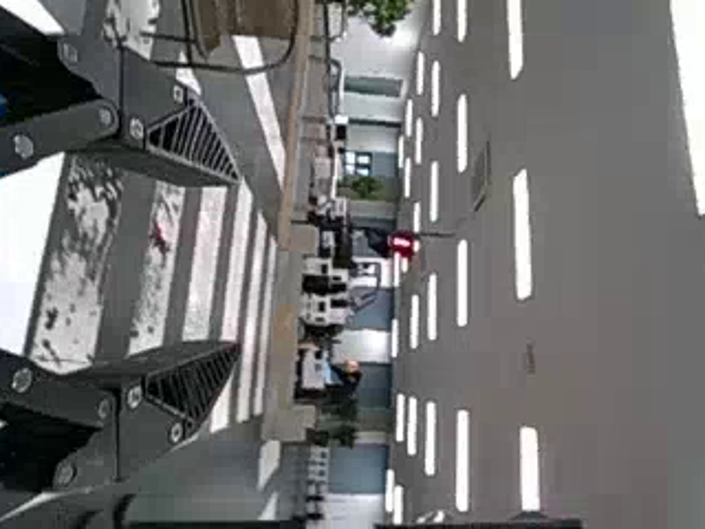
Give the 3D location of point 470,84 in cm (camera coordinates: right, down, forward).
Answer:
(177.6, -270.4, 700.8)

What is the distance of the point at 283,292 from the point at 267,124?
249.0cm

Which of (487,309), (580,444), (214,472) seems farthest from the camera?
(487,309)

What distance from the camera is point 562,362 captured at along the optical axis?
11.450 feet

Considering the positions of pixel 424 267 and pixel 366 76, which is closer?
pixel 424 267

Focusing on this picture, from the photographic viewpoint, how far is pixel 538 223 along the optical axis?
13.562 feet

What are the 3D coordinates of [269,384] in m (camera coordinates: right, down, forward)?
(-1.086, 1.605, 6.489)

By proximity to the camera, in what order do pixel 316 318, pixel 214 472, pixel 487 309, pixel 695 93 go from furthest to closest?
pixel 316 318, pixel 487 309, pixel 214 472, pixel 695 93

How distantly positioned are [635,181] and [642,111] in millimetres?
416

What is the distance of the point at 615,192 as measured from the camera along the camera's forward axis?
114.47 inches

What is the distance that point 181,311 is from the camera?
3050 mm

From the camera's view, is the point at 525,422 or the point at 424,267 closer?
the point at 525,422

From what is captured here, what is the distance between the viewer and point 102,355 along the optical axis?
84.16 inches

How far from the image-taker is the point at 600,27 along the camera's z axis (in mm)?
3221

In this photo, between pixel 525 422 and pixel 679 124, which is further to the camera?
pixel 525 422

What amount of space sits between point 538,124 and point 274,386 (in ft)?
15.16

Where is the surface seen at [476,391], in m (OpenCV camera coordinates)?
(1.519, 1.543, 5.688)

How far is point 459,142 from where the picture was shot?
287.06 inches

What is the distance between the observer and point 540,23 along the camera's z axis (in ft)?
14.28

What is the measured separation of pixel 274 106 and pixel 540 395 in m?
4.23

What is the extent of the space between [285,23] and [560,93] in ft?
8.62

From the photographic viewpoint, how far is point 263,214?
5.42 meters

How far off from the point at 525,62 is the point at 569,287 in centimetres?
258.3
